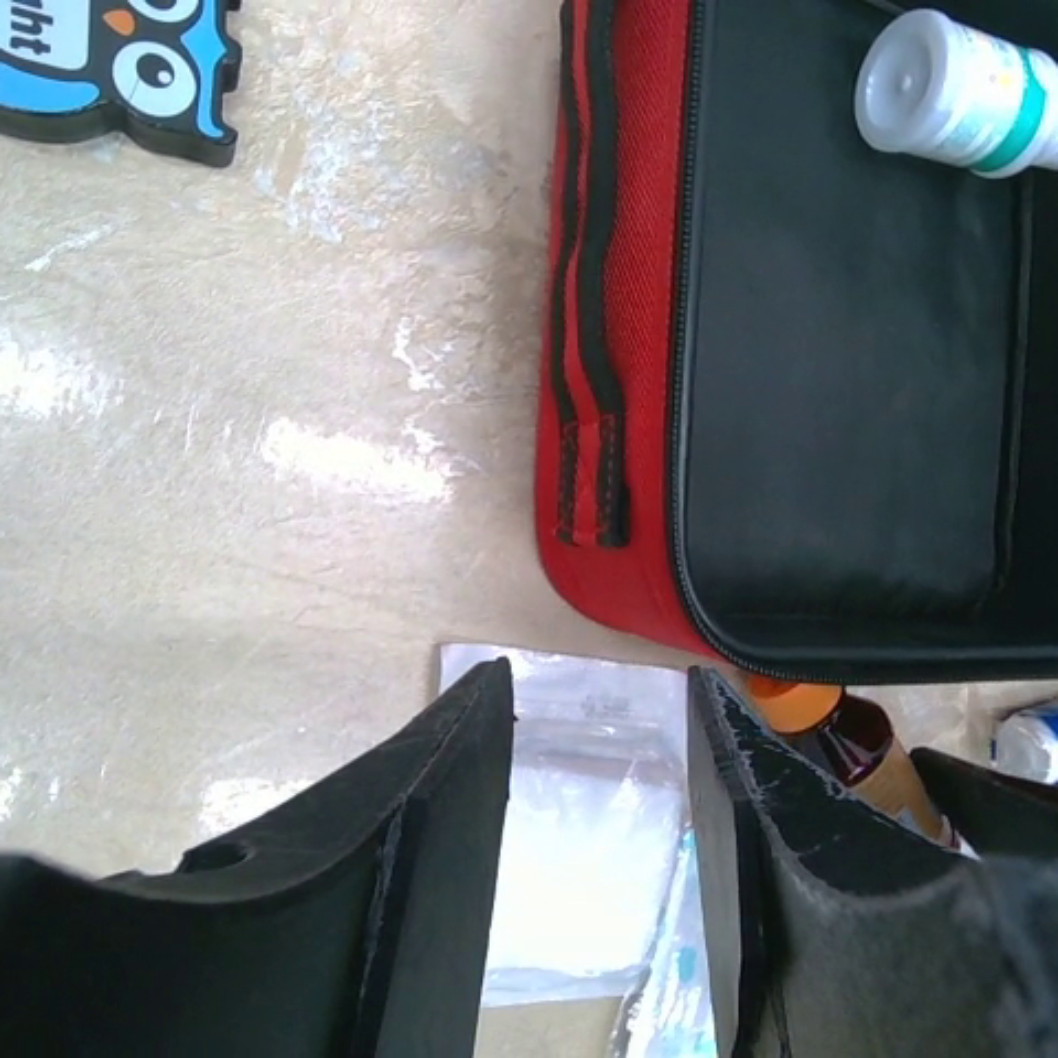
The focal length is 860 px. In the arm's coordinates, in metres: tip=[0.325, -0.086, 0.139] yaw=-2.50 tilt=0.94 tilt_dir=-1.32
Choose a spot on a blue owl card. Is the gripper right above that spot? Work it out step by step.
Blue owl card: pixel (60, 71)
Where the gripper would land: (416, 617)
Error right in the image: about -0.089 m
Error up in the image: about 0.131 m
Image right, in the arm's axes = (cos(yaw), sin(yaw)) = (cos(-2.50), sin(-2.50)) = (-0.801, -0.598)
Image up, in the arm's axes = (-sin(yaw), cos(yaw)) = (0.598, -0.801)
Move = error right * image right + error up * image up = -0.089 * (-0.801, -0.598) + 0.131 * (0.598, -0.801) = (0.150, -0.052) m
Target = tip + move = (0.325, -0.086) + (0.150, -0.052) = (0.475, -0.138) m
Length of the move = sqrt(0.150^2 + (-0.052)^2) = 0.159 m
Lined up (within 0.02 m)? 0.159 >= 0.02, so no
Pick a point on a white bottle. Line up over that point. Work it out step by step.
White bottle: pixel (951, 93)
Where the gripper would land: (416, 617)
Error right in the image: about 0.167 m
Error up in the image: about 0.177 m
Image right, in the arm's axes = (cos(yaw), sin(yaw)) = (cos(-2.50), sin(-2.50)) = (-0.801, -0.598)
Image up, in the arm's axes = (-sin(yaw), cos(yaw)) = (0.598, -0.801)
Move = error right * image right + error up * image up = 0.167 * (-0.801, -0.598) + 0.177 * (0.598, -0.801) = (-0.028, -0.242) m
Target = tip + move = (0.325, -0.086) + (-0.028, -0.242) = (0.297, -0.328) m
Length of the move = sqrt((-0.028)^2 + (-0.242)^2) = 0.244 m
Lined up before the move (within 0.02 m)? 0.244 >= 0.02, so no
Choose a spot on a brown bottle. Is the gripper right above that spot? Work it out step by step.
Brown bottle: pixel (843, 732)
Where the gripper would land: (416, 617)
Error right in the image: about 0.138 m
Error up in the image: about -0.042 m
Image right, in the arm's axes = (cos(yaw), sin(yaw)) = (cos(-2.50), sin(-2.50)) = (-0.801, -0.598)
Image up, in the arm's axes = (-sin(yaw), cos(yaw)) = (0.598, -0.801)
Move = error right * image right + error up * image up = 0.138 * (-0.801, -0.598) + (-0.042) * (0.598, -0.801) = (-0.136, -0.049) m
Target = tip + move = (0.325, -0.086) + (-0.136, -0.049) = (0.189, -0.135) m
Length of the move = sqrt((-0.136)^2 + (-0.049)^2) = 0.145 m
Lined up (within 0.02 m)? 0.145 >= 0.02, so no
